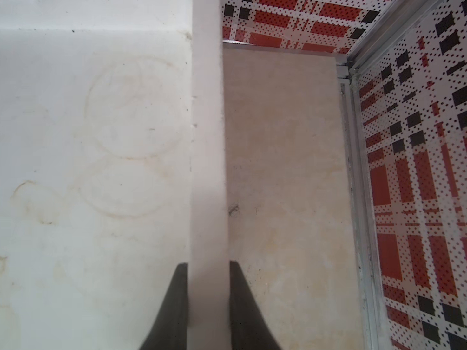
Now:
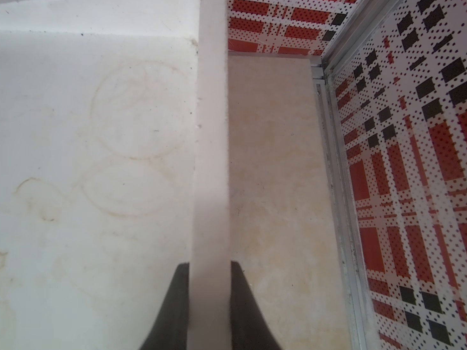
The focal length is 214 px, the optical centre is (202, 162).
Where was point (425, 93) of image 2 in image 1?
[462, 101]
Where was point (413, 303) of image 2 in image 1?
[432, 313]
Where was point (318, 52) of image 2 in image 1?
[344, 50]
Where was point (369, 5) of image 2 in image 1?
[406, 3]
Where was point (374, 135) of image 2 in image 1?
[400, 141]
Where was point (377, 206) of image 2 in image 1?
[398, 213]
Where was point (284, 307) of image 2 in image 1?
[298, 309]
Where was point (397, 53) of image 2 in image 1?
[434, 56]
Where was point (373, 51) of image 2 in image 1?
[406, 52]
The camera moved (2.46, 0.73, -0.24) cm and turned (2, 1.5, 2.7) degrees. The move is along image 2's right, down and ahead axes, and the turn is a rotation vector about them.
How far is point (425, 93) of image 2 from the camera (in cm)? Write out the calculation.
Match in image 1: (462, 101)
Lens distortion: small, but non-square pixels can throw off triangulation
Estimated depth ≈ 30.2 cm
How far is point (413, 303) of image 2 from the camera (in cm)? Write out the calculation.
Match in image 1: (432, 313)
Lens distortion: small, but non-square pixels can throw off triangulation
Estimated depth ≈ 31.2 cm
